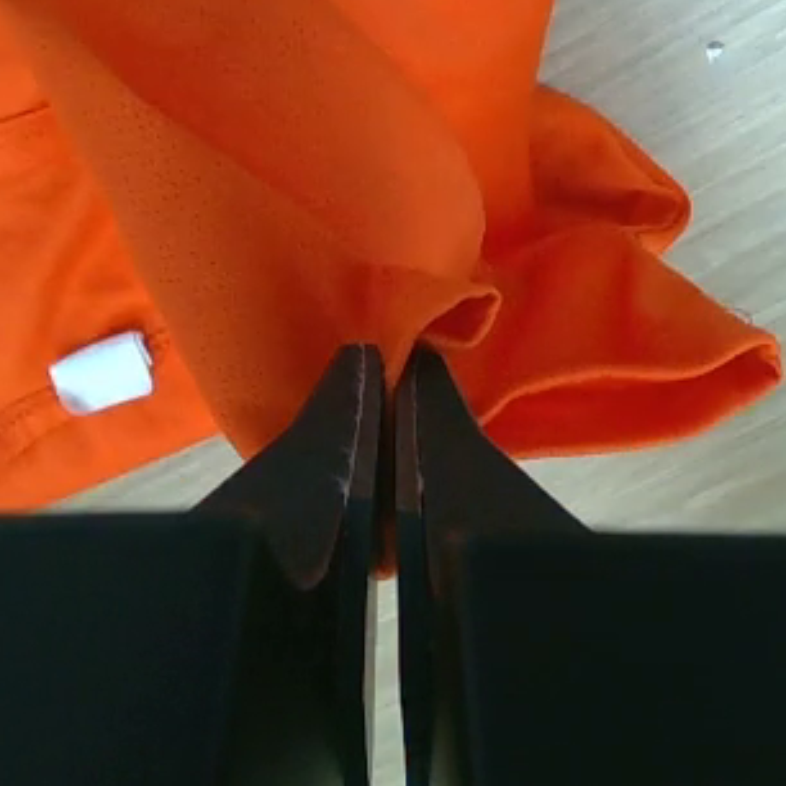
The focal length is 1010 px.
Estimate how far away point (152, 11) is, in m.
0.194
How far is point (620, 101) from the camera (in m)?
0.260
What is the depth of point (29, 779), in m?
0.030
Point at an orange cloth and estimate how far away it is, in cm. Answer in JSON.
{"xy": [247, 129], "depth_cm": 18.2}
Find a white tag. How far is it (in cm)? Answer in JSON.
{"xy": [106, 373], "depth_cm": 27.5}
